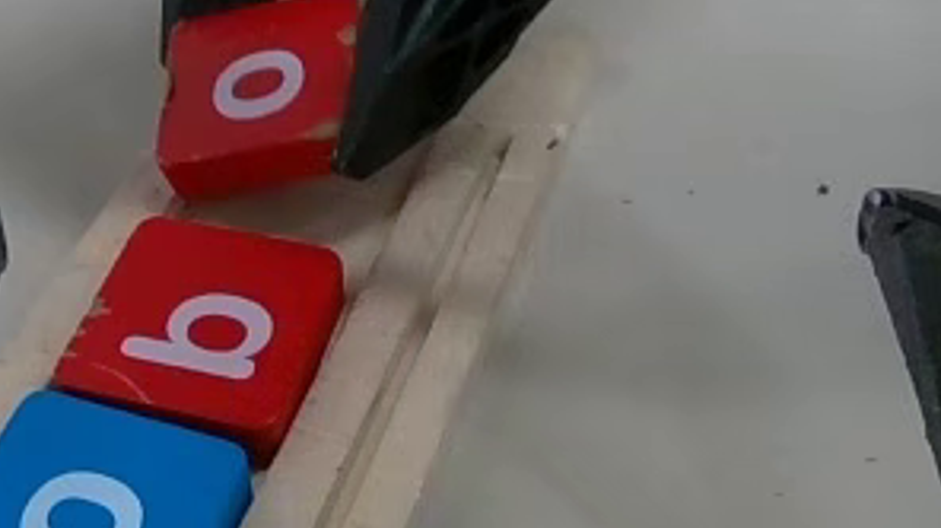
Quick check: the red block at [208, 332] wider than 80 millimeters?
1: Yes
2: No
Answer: 2
